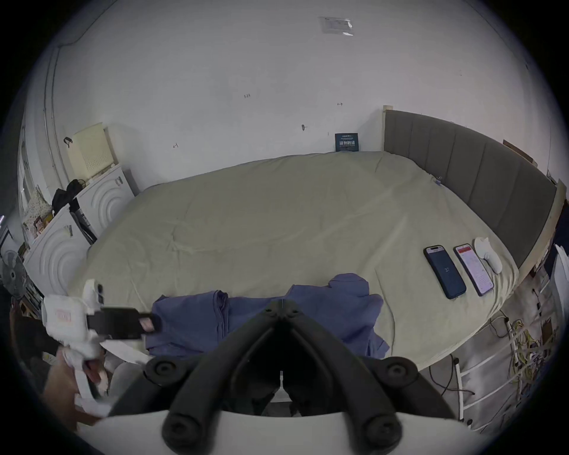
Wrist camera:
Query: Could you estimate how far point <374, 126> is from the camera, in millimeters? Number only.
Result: 978
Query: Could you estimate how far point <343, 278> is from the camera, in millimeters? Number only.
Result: 279
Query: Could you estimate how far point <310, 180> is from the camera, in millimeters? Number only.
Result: 690
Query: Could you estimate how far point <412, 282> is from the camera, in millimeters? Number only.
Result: 284
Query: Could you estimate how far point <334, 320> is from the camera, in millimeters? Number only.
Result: 205
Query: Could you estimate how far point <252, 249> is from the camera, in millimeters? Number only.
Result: 423
